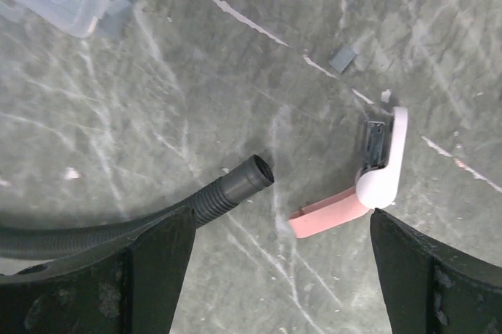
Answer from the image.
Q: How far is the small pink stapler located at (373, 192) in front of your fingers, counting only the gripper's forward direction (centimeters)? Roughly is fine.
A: 4 centimeters
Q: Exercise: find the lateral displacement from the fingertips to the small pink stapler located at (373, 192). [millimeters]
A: 56 millimeters to the right
